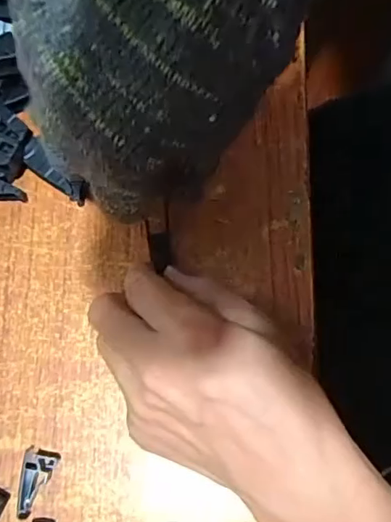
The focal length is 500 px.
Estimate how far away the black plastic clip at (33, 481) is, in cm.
23.6
